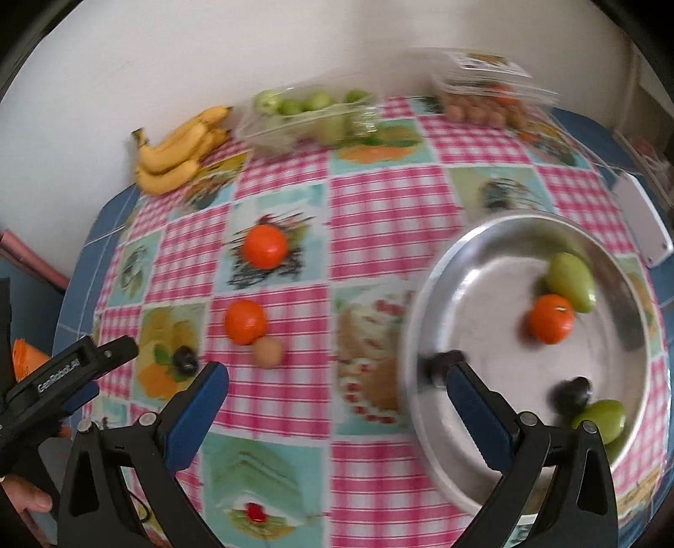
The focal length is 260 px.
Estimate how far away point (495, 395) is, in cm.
7.4
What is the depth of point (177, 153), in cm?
30.8
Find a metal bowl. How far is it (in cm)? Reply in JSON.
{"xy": [426, 295], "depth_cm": 15.6}
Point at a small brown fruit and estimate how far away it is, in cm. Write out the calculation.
Position in the image: (268, 352)
Opposite edges: (267, 335), (267, 369)
Apparent size = 369 − 335 = 34 px
True size ≈ 2.5 cm
Distance from the camera = focal length × true size ÷ apparent size = 260 × 2.5 ÷ 34 = 19.1 cm
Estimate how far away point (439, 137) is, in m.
0.26
